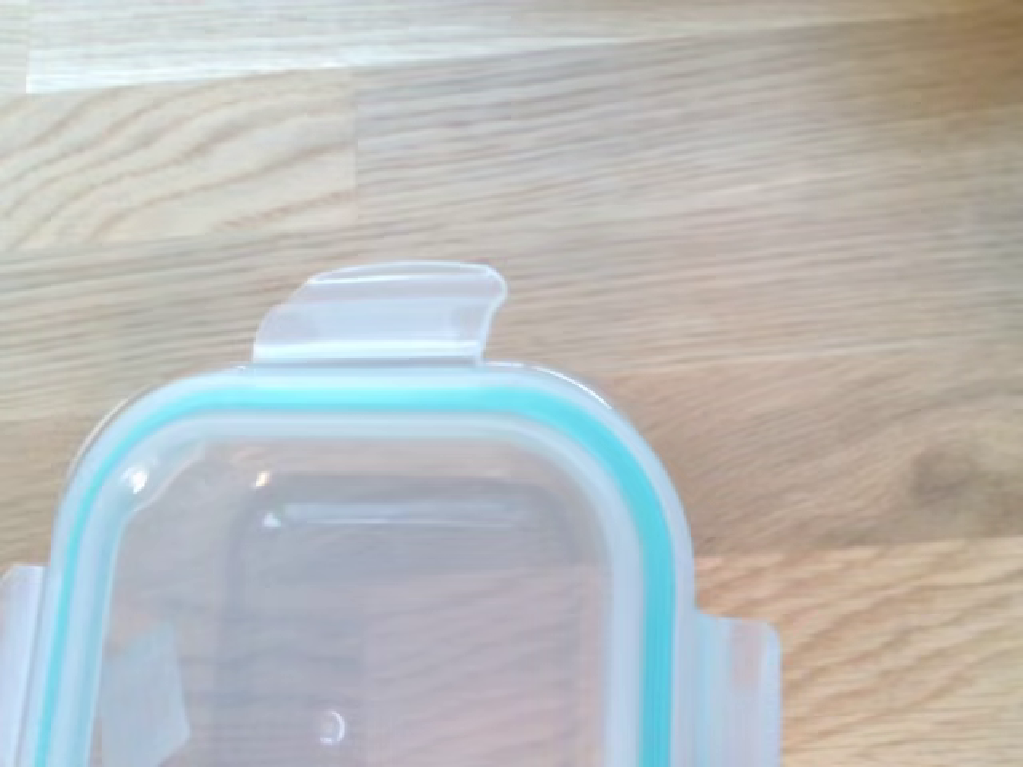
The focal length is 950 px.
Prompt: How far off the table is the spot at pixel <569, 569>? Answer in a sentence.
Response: Its height is 0 millimeters.

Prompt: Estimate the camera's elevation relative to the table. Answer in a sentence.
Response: The camera is at 257 millimeters.

